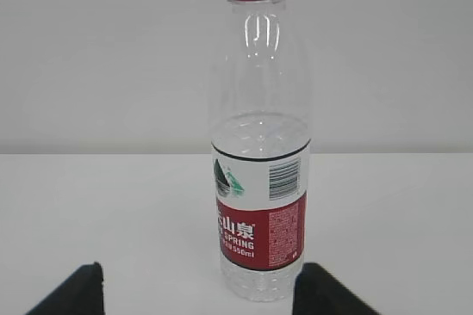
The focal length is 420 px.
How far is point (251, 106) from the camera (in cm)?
23.9
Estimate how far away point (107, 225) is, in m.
0.41
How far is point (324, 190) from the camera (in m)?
0.43
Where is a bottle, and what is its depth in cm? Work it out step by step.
Pixel: (259, 88)
Edge pixels: (212, 149), (308, 151)
Span in the image = sqrt((308 - 212)^2 + (151 - 149)^2) = 96 px
Real span ≈ 5.9 cm
Depth = focal length * real span / span in the image = 420 * 5.9 / 96 = 25.8 cm
